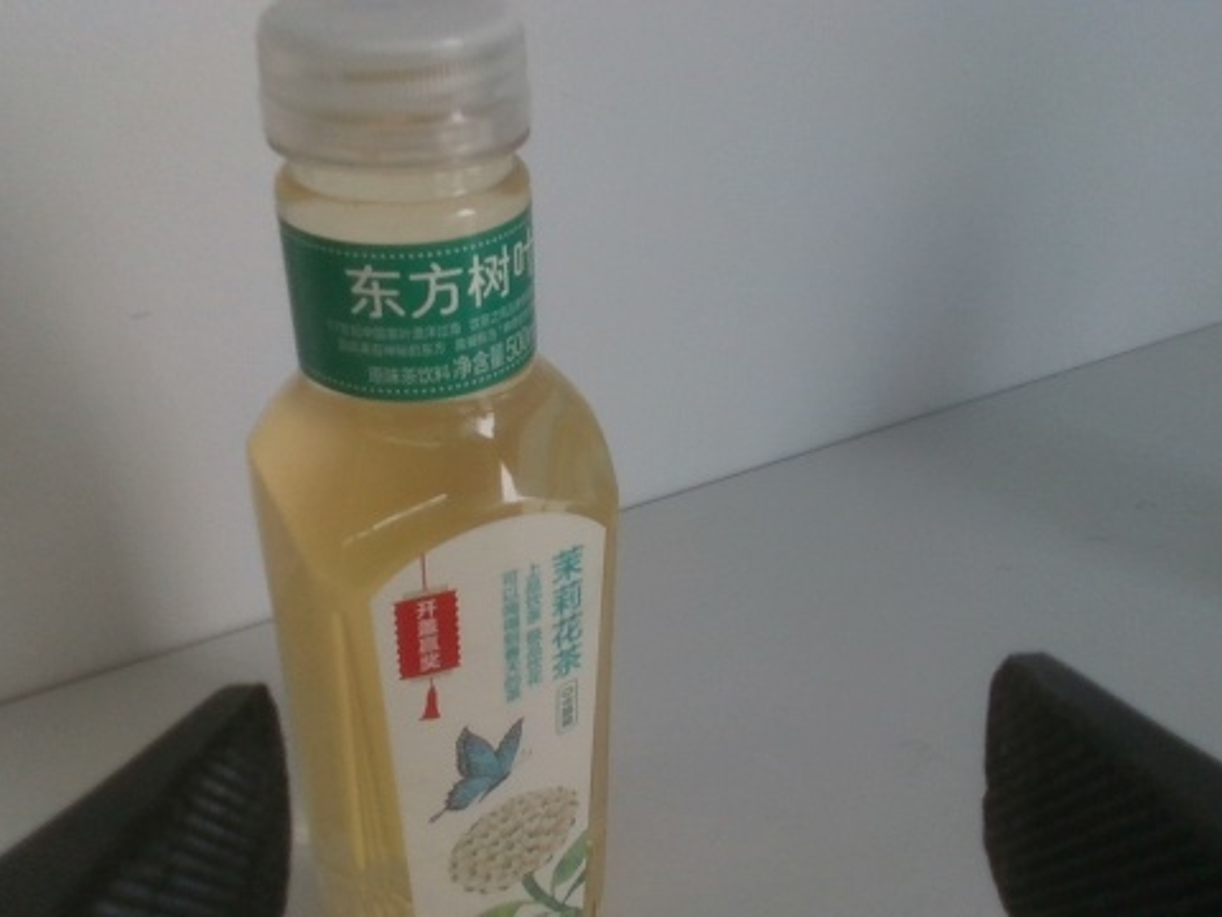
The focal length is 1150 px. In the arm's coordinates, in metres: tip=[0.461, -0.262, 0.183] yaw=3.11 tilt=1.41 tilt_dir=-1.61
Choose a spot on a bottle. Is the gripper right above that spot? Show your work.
Bottle: pixel (428, 508)
Going straight down, the gripper lands: below the picture
Gap right in the picture ≈ -0.031 m
Gap up in the picture ≈ 0.066 m
Picture right, in the arm's axes = (cos(yaw), sin(yaw)) = (cos(3.11), sin(3.11)) = (-1.000, 0.032)
Picture up, in the arm's axes = (-sin(yaw), cos(yaw)) = (-0.032, -1.000)
Move = gap right × picture right + gap up × picture up = -0.031 × (-1.000, 0.032) + 0.066 × (-0.032, -1.000) = (0.029, -0.067) m
New position = tip + move = (0.461, -0.262) + (0.029, -0.067) = (0.490, -0.329) m
Length of the move = √(0.029² + (-0.067)²) = 0.073 m
Lined up (within 0.02 m)? 0.073 ≥ 0.02, so no
